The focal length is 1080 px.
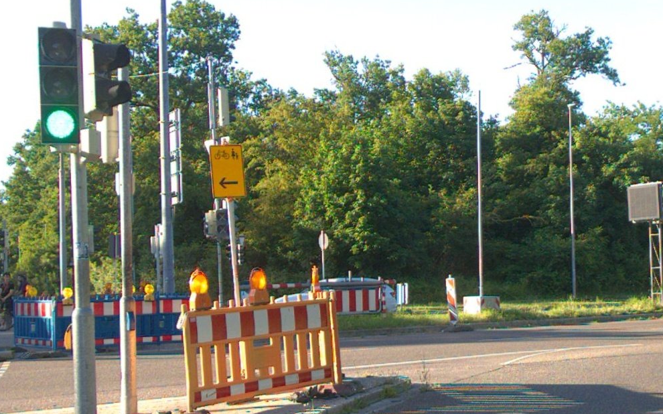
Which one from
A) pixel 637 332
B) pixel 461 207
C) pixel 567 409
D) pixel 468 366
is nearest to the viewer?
pixel 567 409

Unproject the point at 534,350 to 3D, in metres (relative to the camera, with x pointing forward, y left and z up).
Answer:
(19.08, -3.64, -2.46)

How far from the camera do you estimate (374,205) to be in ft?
180

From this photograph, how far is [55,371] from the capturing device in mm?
17941

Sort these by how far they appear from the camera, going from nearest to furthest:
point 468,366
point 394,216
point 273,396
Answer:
1. point 273,396
2. point 468,366
3. point 394,216

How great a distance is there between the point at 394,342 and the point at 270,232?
38.4 m

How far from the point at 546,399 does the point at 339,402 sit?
2.61 m

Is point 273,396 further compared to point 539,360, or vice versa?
point 539,360

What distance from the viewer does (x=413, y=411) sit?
1129 cm

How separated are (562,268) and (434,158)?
11.2 meters

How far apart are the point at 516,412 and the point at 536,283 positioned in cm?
4821

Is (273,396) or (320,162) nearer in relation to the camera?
(273,396)

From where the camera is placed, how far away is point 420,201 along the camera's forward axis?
59828 mm

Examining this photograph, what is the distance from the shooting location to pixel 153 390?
14163mm

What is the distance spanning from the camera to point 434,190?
59562 millimetres

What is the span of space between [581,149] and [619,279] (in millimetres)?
8825

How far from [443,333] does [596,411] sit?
1462 cm

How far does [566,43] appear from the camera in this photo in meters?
77.2

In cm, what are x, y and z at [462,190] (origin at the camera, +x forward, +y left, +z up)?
(6761, -820, 100)

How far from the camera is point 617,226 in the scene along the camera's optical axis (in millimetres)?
63869

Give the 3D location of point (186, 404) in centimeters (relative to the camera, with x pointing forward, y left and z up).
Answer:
(1219, 162, -210)

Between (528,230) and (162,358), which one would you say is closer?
(162,358)

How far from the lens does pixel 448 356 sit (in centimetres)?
1855
